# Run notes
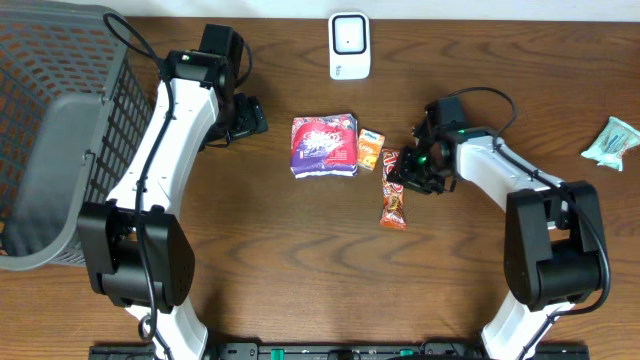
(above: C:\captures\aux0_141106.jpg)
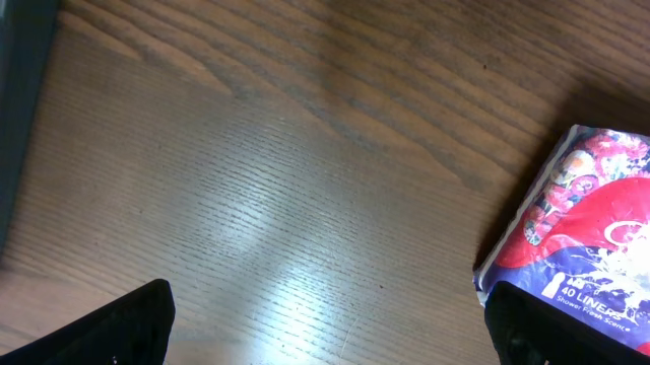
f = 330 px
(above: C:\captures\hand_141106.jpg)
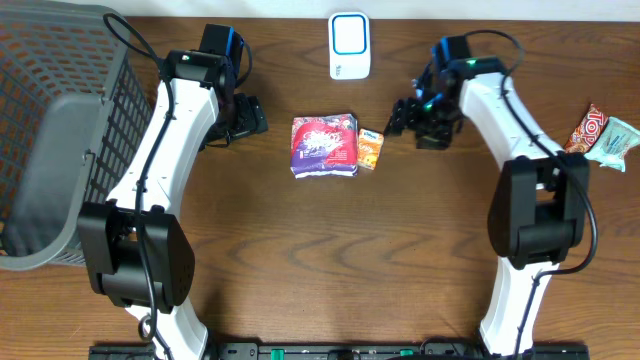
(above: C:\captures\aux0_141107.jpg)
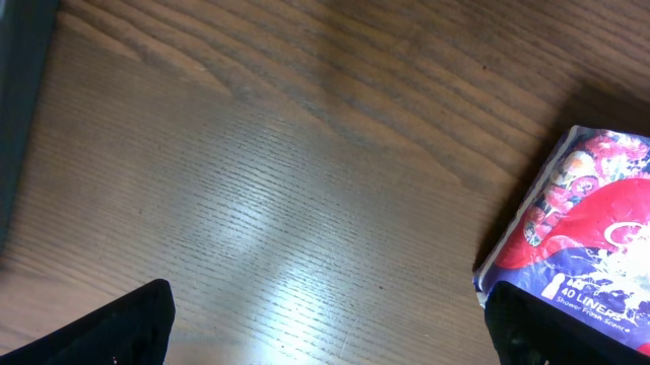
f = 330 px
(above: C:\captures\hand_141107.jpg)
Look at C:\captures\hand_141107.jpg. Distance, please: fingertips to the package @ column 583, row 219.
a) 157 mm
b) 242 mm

a

